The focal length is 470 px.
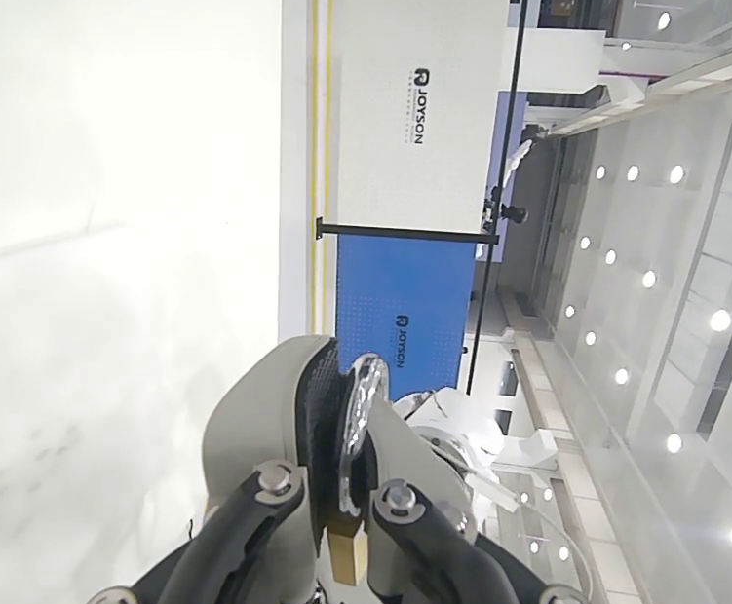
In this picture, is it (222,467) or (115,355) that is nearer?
(222,467)

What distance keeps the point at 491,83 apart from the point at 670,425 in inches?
188.49

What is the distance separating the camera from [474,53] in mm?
2705

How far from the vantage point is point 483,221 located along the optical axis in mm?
2991

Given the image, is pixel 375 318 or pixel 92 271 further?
pixel 375 318

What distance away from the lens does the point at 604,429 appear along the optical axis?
20.900 feet

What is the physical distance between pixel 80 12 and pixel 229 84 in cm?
18.7

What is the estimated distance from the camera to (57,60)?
0.249 metres

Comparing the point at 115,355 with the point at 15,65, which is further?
the point at 115,355

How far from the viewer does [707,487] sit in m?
4.614

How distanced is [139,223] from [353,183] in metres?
2.841

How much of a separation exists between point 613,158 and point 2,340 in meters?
8.112

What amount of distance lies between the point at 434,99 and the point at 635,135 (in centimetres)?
527.4

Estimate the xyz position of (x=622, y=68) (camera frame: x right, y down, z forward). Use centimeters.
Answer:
(287.3, -260.3, 564.7)

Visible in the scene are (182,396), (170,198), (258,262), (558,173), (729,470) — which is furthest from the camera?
(558,173)

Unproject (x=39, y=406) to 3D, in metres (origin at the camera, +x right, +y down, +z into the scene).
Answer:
(-0.181, 0.056, 0.242)

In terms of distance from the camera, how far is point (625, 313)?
21.326 ft

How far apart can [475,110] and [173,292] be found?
2.738 m

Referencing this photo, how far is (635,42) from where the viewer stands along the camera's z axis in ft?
18.135

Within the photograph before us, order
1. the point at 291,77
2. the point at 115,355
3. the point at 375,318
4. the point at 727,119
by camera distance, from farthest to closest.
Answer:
the point at 727,119 > the point at 375,318 > the point at 291,77 > the point at 115,355

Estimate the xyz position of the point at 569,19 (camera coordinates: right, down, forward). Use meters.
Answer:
(2.595, -3.578, 6.498)

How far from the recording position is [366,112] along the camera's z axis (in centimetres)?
292.7

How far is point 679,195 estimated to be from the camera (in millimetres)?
5799
